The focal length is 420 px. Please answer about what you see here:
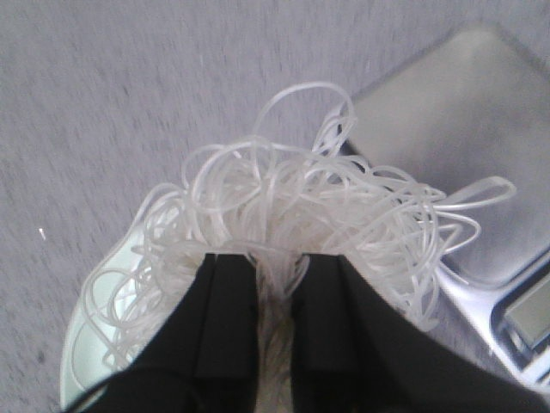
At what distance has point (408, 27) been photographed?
1.139 feet

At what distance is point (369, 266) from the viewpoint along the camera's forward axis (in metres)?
0.14

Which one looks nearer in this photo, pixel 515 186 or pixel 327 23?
pixel 515 186

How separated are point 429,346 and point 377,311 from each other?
0.039ft

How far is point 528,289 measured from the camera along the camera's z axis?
23.8 centimetres

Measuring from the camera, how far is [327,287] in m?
0.10

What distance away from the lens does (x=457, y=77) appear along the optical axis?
11.04 inches

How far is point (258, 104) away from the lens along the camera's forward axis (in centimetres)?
33.1

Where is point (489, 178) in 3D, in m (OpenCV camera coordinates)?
(0.127, -0.005, 0.252)

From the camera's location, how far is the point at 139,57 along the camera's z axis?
359 millimetres

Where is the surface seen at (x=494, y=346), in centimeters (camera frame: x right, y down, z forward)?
(11.8, 8.6, 22.9)

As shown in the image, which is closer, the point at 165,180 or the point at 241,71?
the point at 165,180

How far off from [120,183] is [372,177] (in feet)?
0.71

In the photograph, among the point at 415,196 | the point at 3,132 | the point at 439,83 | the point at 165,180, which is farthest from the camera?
the point at 3,132

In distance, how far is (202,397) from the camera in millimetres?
70

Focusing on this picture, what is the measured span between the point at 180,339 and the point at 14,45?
39.8 centimetres

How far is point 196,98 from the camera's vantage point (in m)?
0.34

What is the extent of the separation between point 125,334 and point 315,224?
0.12m

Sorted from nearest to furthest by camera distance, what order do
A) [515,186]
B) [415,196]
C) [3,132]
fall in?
[415,196] < [515,186] < [3,132]

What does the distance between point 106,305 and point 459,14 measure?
13.55 inches

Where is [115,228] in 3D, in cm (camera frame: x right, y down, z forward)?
(-11.2, 2.9, 29.6)

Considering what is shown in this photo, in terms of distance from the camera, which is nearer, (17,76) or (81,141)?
(81,141)
